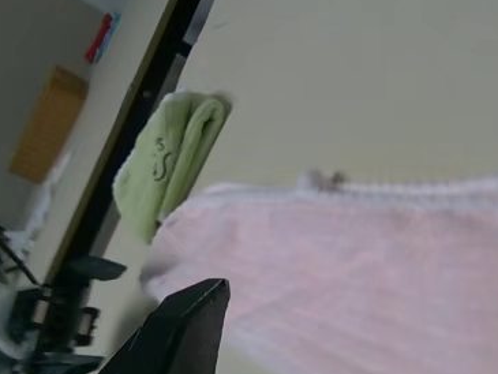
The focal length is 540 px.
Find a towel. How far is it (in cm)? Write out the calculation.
Pixel: (156, 178)
Edges: (130, 227), (201, 95)
Size in the image = √((201 − 130)² + (227 − 95)²) = 150 px
Actual size ≈ 16.9 cm
Depth = focal length × actual size ÷ size in the image = 540 × 16.9 ÷ 150 = 60.8 cm
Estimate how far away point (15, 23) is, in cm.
202.5
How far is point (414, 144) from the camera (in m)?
0.302
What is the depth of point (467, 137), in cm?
27.0
